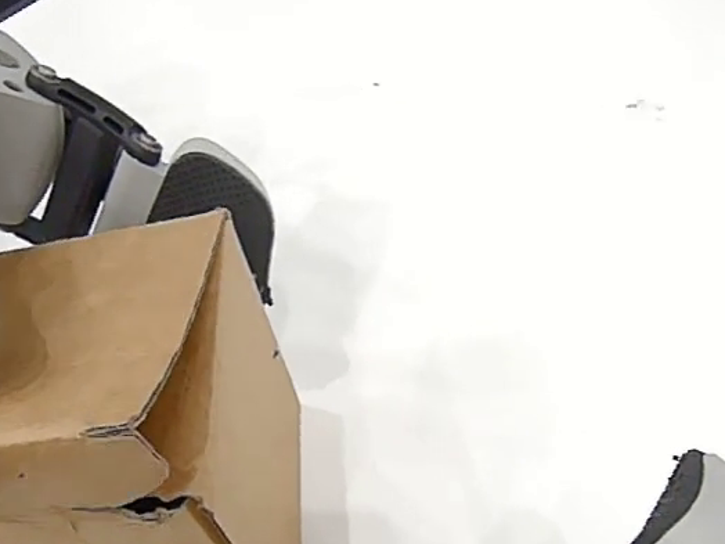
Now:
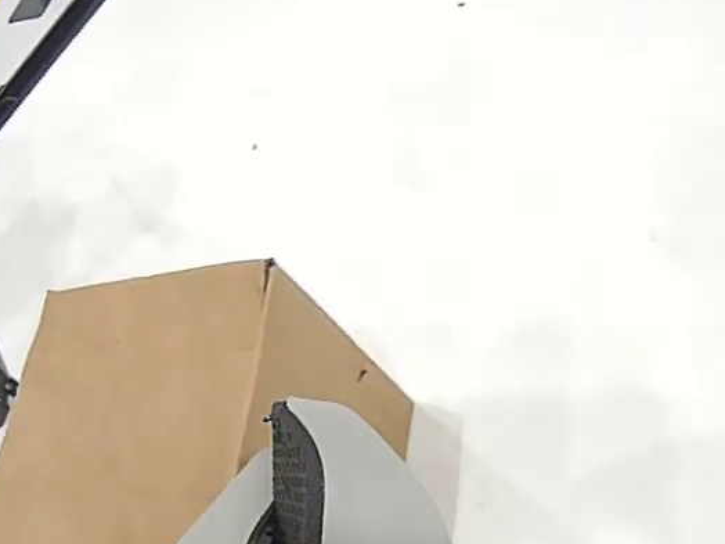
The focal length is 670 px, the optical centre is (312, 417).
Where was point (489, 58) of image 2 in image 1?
[404, 134]
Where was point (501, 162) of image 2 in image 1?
[410, 211]
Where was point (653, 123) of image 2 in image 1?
[532, 203]
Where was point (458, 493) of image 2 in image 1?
[357, 462]
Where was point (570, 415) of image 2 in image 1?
[458, 406]
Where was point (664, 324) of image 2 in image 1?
[535, 345]
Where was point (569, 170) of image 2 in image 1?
[466, 225]
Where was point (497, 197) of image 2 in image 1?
[405, 236]
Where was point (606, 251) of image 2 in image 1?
[492, 287]
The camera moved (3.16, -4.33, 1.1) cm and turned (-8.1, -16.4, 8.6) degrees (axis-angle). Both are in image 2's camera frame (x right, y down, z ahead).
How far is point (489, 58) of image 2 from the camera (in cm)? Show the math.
Same point in image 1: (404, 134)
Lens distortion: small
Corrected for the turn = (404, 134) rotated by (8.1, 16.4, -8.6) degrees = (569, -43)
Disparity in y = -43 - 58 = -101 px
Pixels from centre = -43 - 417 = -460 px
Depth = (focal length * move down - pixels from centre * move ahead) / disparity = (670 * (-4.33) - (-460) * 1.1) / (-101) = (-2901.1 - (-506)) / (-101) = -2395.1 / (-101) = 23.7 cm
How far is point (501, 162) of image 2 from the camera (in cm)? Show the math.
Same point in image 1: (410, 211)
Lens distortion: small
Corrected for the turn = (410, 211) rotated by (8.1, 16.4, -8.6) degrees = (587, 48)
Disparity in y = 48 - 162 = -114 px
Pixels from centre = 48 - 417 = -369 px
Depth = (focal length * move down - pixels from centre * move ahead) / disparity = (670 * (-4.33) - (-369) * 1.1) / (-114) = (-2901.1 - (-405.9)) / (-114) = -2495.2 / (-114) = 21.9 cm
